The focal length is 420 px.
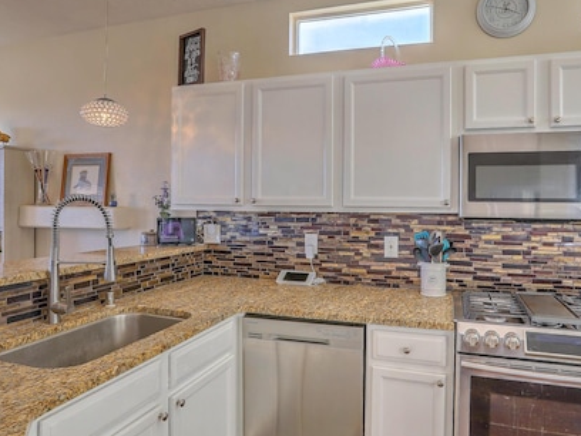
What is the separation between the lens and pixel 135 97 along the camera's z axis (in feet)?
10.8

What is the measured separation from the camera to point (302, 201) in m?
2.38

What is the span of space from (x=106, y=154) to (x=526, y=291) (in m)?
3.15

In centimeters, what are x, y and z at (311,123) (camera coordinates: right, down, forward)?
(12, -54, 234)

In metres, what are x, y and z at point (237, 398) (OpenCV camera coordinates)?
(-0.26, 0.90, 2.15)

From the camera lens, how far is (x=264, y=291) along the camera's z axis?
240 cm

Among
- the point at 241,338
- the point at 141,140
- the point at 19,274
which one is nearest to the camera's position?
the point at 19,274

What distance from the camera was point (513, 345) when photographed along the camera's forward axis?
168cm

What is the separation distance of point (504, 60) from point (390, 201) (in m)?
0.90

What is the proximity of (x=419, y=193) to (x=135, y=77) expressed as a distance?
2.39m

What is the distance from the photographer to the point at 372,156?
2.22m

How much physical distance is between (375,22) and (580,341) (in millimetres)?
2140

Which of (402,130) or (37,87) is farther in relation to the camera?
(37,87)

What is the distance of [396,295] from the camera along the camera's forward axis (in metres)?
2.27

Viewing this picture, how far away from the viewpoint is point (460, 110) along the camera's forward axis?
206 cm

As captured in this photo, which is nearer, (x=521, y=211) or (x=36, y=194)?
(x=521, y=211)

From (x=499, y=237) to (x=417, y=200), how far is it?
56cm

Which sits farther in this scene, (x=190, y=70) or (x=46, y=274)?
(x=190, y=70)

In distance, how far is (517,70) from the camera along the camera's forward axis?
6.44 ft

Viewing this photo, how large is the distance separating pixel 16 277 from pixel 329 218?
162 cm

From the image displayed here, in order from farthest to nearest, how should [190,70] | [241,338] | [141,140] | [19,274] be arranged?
[141,140], [190,70], [241,338], [19,274]

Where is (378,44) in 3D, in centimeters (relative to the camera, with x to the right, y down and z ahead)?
(57, -112, 261)

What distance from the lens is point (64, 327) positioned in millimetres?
1783
